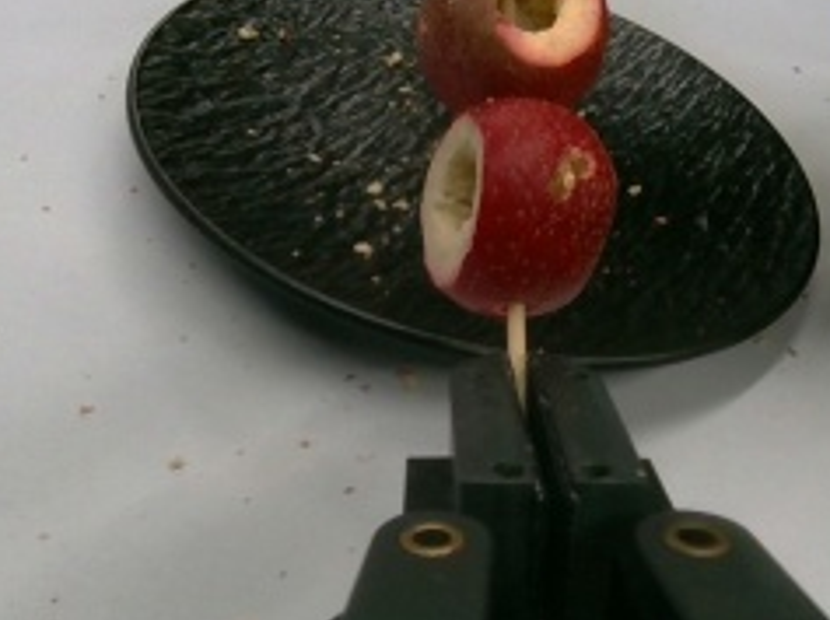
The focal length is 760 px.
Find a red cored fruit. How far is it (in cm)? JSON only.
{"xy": [520, 173], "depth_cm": 8.9}
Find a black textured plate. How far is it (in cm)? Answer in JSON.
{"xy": [288, 120], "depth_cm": 22.8}
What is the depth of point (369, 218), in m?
0.205
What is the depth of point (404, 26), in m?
0.278
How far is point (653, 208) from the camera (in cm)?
23.8
